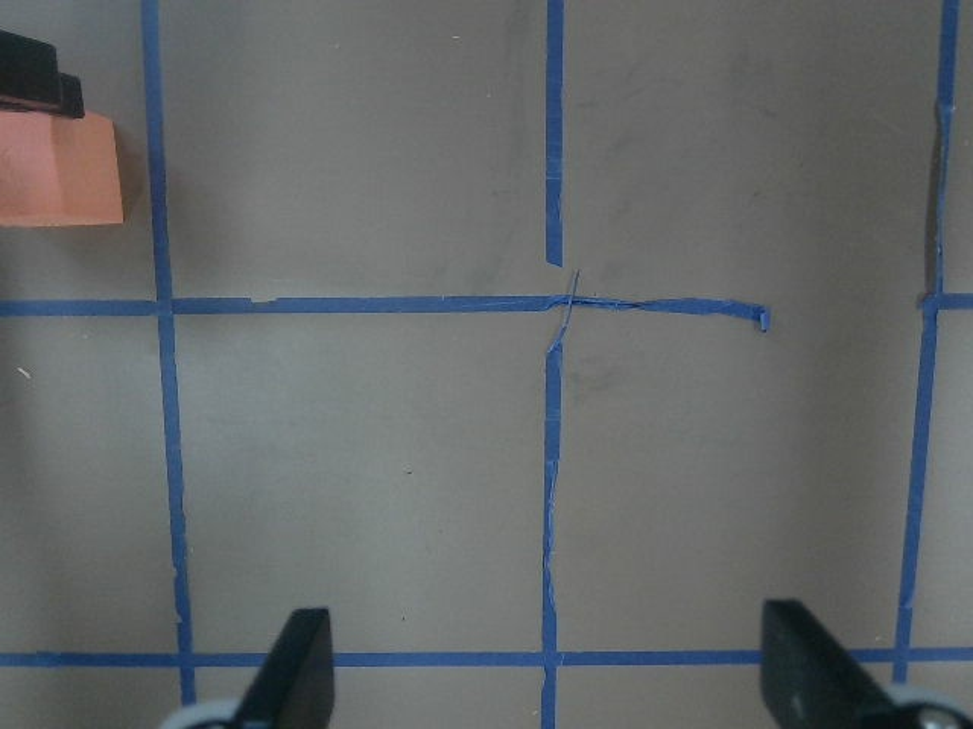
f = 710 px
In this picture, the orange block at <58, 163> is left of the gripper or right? Left
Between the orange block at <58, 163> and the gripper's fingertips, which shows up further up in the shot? The orange block at <58, 163>
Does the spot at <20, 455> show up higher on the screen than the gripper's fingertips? Yes
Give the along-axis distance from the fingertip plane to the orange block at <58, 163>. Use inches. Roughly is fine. 9 inches
